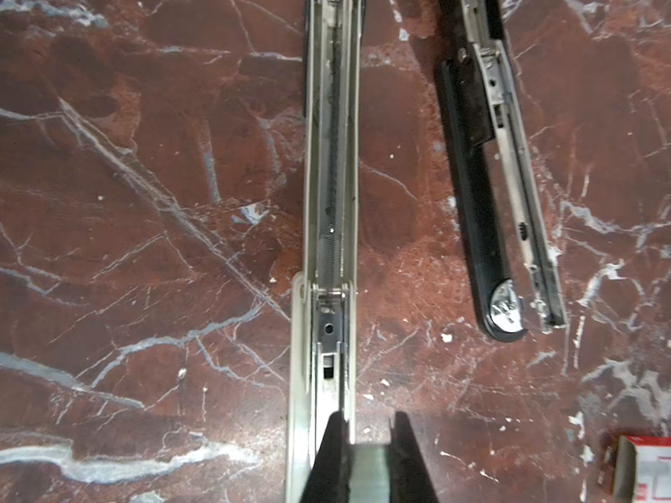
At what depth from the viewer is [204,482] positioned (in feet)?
0.579

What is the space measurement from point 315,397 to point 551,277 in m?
0.129

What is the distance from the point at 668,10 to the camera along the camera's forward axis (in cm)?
20.0

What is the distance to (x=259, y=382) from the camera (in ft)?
0.583

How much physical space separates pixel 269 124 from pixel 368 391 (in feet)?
0.463

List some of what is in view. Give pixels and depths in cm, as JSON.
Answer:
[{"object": "black stapler", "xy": [491, 176], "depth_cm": 16.5}, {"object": "staples", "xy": [370, 483], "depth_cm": 8.3}, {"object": "white stapler", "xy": [328, 176], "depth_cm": 15.2}]

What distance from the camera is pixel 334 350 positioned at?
0.154 m

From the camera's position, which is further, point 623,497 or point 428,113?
point 623,497

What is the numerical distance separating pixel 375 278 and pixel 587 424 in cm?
17.1

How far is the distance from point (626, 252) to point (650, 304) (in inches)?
1.56

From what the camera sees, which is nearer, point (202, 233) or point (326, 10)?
point (326, 10)

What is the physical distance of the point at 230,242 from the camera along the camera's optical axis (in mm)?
173

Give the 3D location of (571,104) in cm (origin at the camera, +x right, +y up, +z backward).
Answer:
(14.8, 8.6, -19.4)

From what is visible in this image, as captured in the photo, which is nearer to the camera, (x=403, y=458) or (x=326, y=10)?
(x=403, y=458)

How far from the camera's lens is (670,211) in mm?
207

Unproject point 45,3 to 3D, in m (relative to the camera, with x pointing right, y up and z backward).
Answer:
(-0.125, 0.101, -0.159)

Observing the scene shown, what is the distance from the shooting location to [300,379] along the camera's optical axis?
180 millimetres

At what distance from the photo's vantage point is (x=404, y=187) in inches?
7.20
